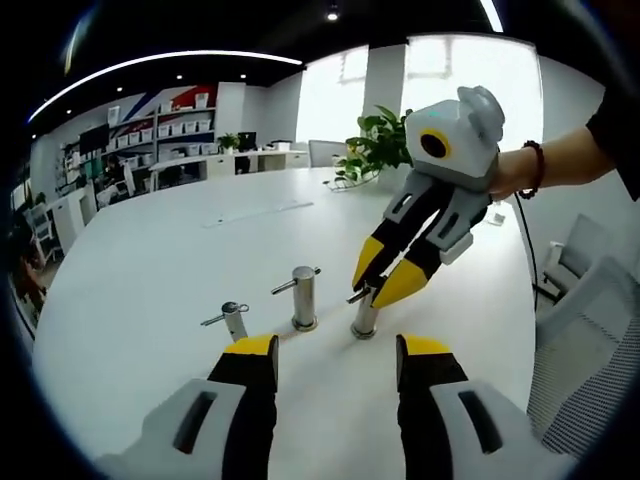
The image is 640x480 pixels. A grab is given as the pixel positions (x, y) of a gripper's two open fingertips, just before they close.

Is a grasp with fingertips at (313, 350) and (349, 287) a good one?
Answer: No

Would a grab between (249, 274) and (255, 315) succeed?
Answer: No

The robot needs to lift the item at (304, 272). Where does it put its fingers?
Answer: [[285, 294], [322, 300]]

